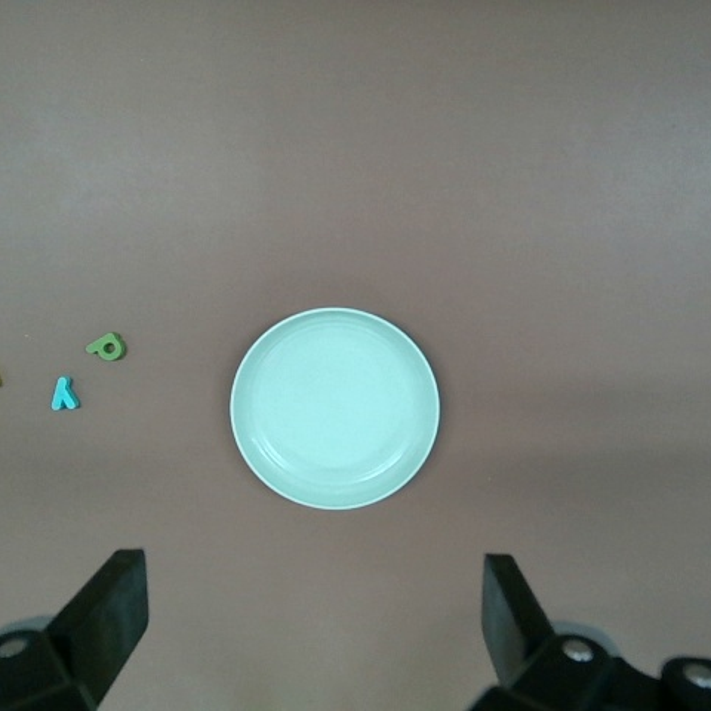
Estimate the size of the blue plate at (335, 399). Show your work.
Physical span ≈ 19.8 cm
Edge pixels: (231, 408), (439, 408)
Span in the image = 439 − 231 = 208 px
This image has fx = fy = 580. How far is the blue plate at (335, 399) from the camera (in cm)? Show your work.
Depth = focal length × physical span ÷ span in the image = 580 × 19.8 ÷ 208 = 55.2 cm
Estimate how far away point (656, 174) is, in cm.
52.9
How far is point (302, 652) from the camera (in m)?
0.621
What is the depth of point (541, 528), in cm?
59.2
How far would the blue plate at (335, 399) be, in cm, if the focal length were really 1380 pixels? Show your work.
Depth = focal length × physical span ÷ span in the image = 1380 × 19.8 ÷ 208 = 131.4 cm
